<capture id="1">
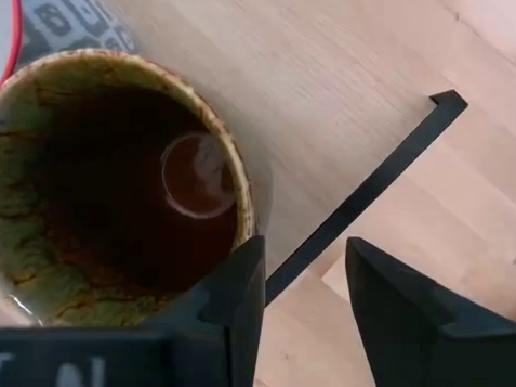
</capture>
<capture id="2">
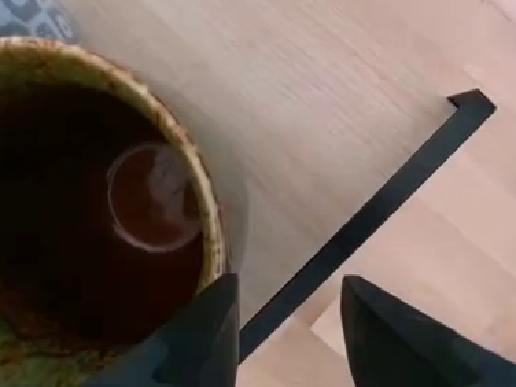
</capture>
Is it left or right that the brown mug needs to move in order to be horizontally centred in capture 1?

right

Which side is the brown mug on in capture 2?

left

